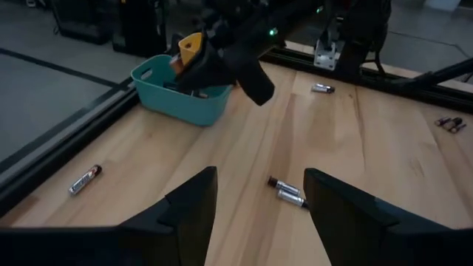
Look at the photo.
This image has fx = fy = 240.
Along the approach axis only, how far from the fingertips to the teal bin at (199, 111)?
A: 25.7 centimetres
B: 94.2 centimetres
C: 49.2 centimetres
A
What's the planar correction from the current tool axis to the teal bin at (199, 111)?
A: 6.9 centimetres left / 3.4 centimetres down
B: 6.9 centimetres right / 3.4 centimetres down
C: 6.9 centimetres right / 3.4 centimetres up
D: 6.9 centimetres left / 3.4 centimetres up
A
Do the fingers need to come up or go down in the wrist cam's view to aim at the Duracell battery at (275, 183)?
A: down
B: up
A
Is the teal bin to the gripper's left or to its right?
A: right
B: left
B
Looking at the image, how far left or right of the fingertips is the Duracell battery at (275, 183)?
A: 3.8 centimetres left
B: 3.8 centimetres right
B
